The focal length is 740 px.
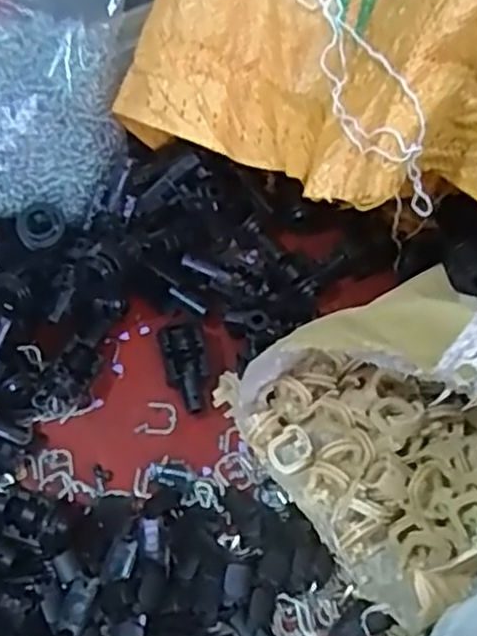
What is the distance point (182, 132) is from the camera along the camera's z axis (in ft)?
1.346

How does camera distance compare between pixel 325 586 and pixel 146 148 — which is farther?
pixel 146 148

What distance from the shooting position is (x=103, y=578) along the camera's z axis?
1.152 feet

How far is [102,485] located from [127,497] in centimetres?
1.5

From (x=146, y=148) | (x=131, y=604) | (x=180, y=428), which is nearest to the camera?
(x=131, y=604)

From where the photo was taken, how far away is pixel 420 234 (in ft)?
1.524

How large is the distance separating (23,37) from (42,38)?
0.011 meters

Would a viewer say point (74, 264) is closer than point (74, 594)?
No

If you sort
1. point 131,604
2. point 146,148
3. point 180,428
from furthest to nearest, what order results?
point 146,148
point 180,428
point 131,604

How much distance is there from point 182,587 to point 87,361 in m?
0.143

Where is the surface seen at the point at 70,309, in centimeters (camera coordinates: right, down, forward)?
(-9.8, -0.4, 42.2)

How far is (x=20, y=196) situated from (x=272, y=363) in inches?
6.94

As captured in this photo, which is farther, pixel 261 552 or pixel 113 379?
pixel 113 379

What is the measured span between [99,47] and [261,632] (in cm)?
33.1

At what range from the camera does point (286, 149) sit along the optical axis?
0.401m

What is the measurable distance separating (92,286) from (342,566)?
0.205 metres

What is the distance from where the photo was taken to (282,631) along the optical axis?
1.151 feet

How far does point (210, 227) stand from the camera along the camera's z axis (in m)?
0.473

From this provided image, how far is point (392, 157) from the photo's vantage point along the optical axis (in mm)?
354

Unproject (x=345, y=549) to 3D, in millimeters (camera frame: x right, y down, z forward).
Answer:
(52, 115, 361)

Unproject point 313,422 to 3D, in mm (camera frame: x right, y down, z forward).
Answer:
(41, 59, 410)

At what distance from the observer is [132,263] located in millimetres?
431

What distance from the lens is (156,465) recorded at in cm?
39.4
